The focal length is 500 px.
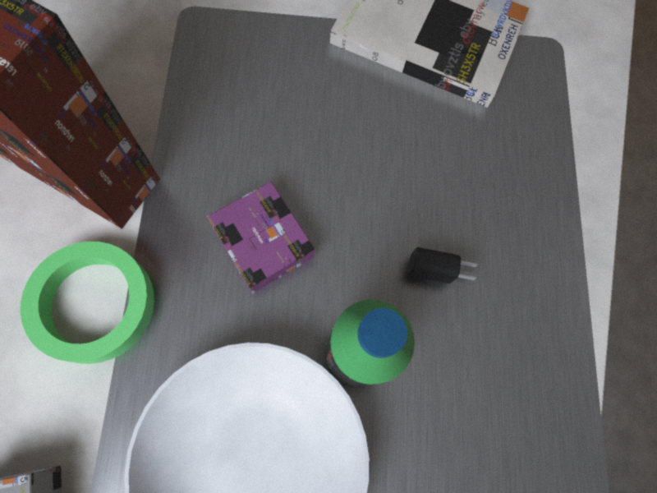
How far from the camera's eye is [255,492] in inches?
16.08

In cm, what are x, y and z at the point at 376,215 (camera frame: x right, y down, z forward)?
(4.8, -3.1, 49.2)

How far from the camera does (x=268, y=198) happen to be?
1.514 feet

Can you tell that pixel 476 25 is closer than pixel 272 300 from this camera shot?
No

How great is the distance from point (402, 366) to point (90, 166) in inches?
10.87

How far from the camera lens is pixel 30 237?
18.37 inches

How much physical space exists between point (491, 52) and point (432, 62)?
6.7 centimetres

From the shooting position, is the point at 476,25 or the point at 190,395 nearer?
the point at 190,395

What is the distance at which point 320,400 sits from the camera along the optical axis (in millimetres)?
419

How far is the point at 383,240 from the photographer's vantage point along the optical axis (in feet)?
1.589

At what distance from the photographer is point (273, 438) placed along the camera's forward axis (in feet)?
1.383

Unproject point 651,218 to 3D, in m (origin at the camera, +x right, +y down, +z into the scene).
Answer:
(0.989, -0.087, 1.519)

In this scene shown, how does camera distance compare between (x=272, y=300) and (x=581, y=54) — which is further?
(x=581, y=54)

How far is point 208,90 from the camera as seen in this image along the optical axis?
0.524m

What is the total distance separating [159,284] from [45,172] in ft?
0.437

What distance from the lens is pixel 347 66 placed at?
21.36 inches

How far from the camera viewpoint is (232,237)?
448mm

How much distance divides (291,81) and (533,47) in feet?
0.912

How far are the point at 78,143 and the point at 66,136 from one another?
15 millimetres

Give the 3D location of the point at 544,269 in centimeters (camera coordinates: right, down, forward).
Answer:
(21.1, 2.2, 48.5)

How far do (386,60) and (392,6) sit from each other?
2.51 inches
